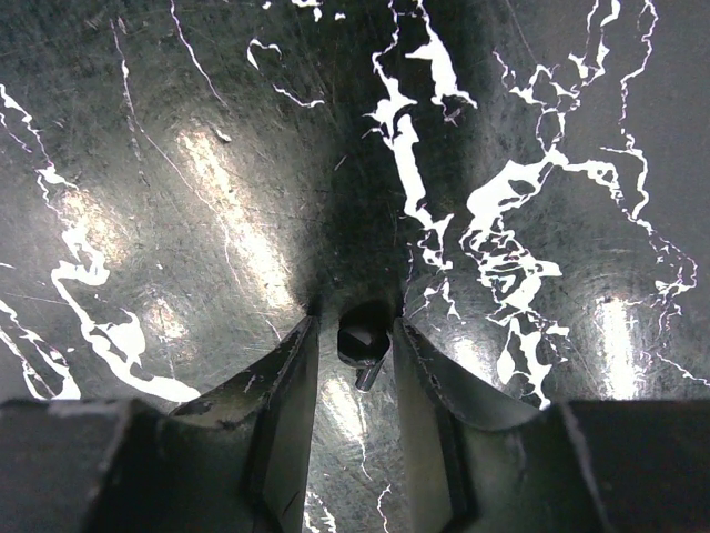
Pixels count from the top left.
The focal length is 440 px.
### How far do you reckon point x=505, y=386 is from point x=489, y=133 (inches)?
3.8 in.

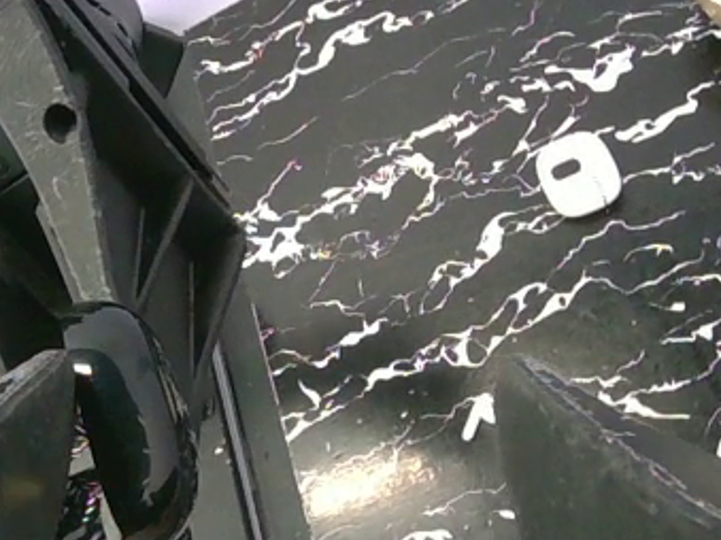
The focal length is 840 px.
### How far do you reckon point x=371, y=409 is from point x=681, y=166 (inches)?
9.8 in.

